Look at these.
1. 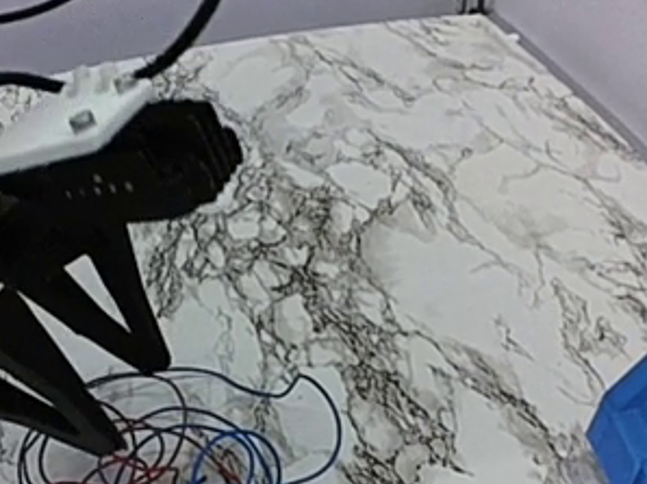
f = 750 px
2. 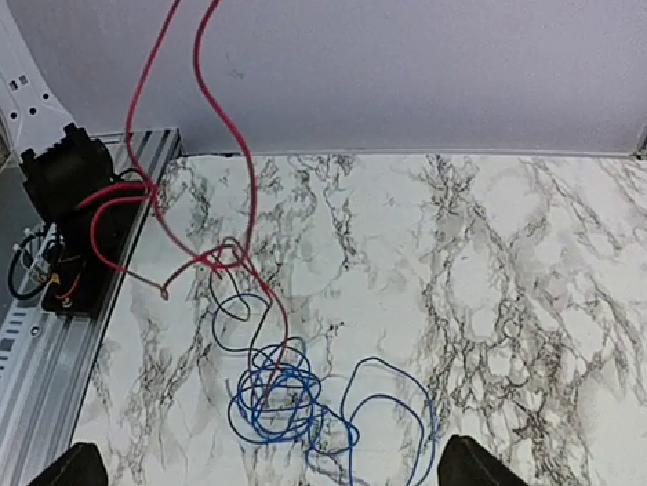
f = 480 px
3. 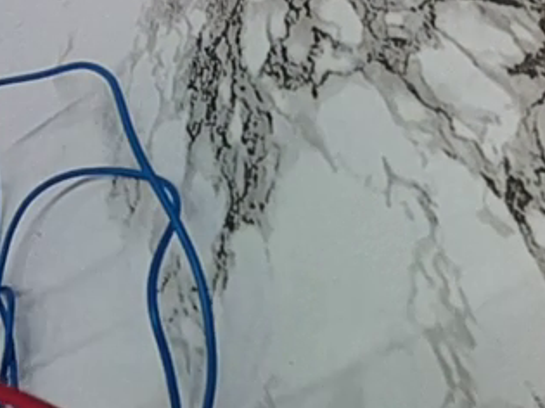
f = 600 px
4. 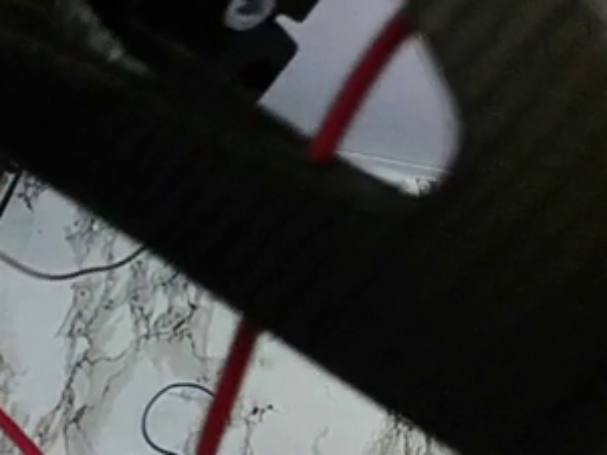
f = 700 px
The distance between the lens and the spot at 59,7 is 5.9 centimeters.
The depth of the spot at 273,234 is 3.9 centimeters.
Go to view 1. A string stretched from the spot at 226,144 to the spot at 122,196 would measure 3.2 centimeters.
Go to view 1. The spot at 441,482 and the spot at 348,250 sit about 17.8 centimeters from each other.
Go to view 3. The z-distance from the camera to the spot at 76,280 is 14.2 centimeters.
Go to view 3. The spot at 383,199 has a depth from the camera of 12.0 centimeters.
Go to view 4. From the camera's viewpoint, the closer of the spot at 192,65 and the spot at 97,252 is the spot at 192,65.
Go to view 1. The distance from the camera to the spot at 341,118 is 61.3 centimeters.
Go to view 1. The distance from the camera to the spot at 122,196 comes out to 19.2 centimeters.
